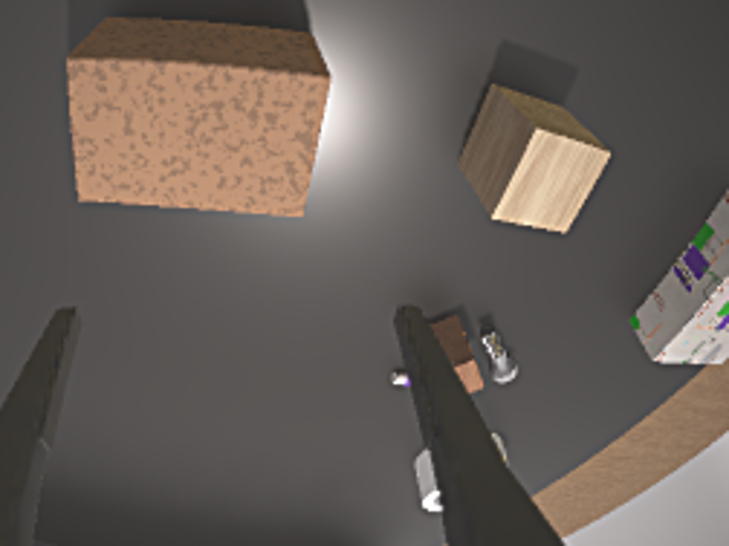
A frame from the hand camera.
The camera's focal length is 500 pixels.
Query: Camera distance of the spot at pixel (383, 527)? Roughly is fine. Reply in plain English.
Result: Seen from the camera, the spot at pixel (383, 527) lies at a depth of 69 cm.
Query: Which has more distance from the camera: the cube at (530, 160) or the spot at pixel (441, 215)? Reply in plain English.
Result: As for the spot at pixel (441, 215) and the cube at (530, 160), the farther away is the spot at pixel (441, 215).
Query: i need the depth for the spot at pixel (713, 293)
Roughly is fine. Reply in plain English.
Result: The spot at pixel (713, 293) sits 33 cm from the camera.
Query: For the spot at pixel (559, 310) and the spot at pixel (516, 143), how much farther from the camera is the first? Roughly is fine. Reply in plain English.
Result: With the spot at pixel (516, 143) set to zero depth, the spot at pixel (559, 310) sits at 16 cm.
